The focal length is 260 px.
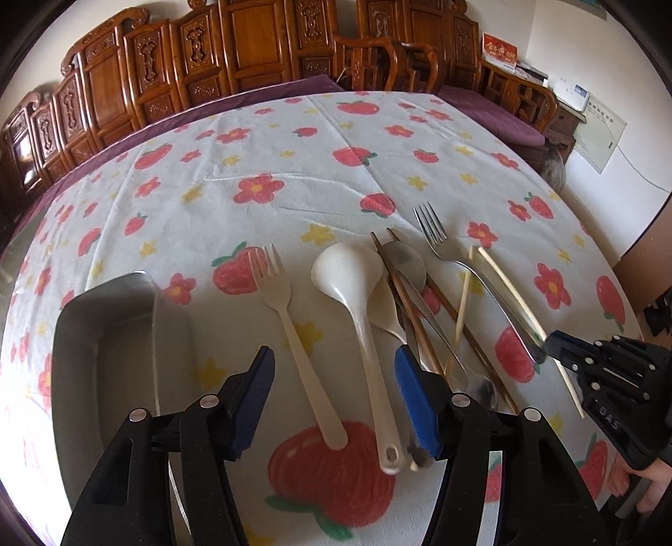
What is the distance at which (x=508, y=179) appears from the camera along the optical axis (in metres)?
0.295

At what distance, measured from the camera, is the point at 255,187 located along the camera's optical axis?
0.858 feet

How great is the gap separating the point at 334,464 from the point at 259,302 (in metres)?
0.128

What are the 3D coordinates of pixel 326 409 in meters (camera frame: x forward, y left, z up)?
(0.151, 0.005, -0.079)

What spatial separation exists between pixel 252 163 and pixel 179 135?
0.249 m

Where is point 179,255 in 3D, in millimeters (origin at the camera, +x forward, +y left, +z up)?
(215, 150, 29)

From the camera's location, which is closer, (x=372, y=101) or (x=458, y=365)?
(x=458, y=365)

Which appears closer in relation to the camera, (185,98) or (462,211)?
(462,211)

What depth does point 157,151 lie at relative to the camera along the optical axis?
340 millimetres

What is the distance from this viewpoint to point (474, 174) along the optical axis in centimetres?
29.0

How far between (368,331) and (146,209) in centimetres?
30.2

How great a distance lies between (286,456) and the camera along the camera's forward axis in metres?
0.135

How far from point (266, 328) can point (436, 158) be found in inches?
12.03

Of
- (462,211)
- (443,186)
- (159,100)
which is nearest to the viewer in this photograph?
(462,211)

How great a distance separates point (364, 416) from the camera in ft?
0.489

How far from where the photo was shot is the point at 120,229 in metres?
0.238

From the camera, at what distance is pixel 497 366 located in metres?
0.163

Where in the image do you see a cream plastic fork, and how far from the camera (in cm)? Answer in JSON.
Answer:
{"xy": [290, 332], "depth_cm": 17.7}

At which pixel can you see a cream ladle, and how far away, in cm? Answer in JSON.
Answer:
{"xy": [361, 319], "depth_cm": 17.1}

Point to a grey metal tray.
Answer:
[105,336]
